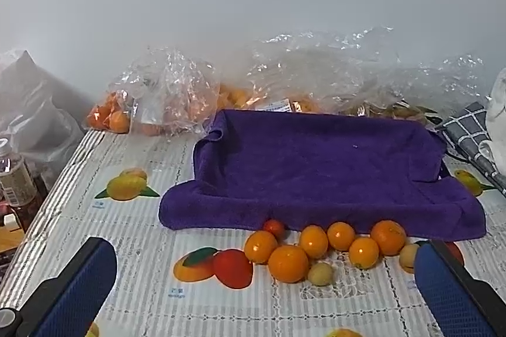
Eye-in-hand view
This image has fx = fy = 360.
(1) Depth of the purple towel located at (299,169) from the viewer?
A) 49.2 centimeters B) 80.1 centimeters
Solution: A
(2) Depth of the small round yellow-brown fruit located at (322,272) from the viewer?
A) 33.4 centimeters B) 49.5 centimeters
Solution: A
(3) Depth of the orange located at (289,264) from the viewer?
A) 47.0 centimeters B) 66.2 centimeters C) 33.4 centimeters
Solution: C
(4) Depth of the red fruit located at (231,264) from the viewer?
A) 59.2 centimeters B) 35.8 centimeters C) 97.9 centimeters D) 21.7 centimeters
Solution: B
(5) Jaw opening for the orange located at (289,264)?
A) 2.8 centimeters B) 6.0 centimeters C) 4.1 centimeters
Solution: C
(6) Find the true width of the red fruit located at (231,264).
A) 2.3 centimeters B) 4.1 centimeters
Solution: B
